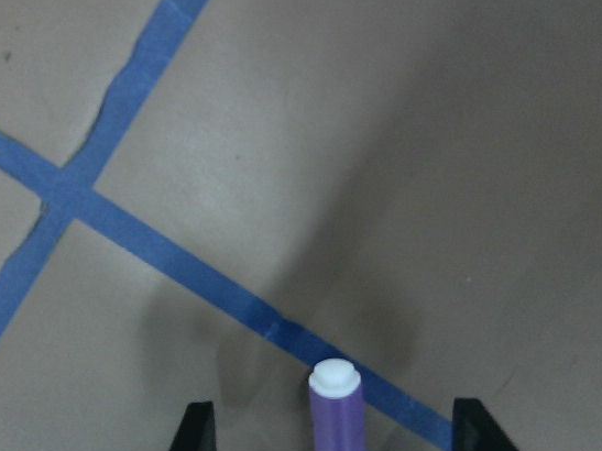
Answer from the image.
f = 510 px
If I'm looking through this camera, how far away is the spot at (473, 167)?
Approximately 144 millimeters
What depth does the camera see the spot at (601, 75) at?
Approximately 139 millimeters
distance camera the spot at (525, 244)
Approximately 150 millimeters
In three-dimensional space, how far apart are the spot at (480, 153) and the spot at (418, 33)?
Approximately 37 millimeters
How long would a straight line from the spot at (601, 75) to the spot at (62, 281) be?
Approximately 161 millimeters
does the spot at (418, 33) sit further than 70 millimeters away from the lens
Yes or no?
Yes
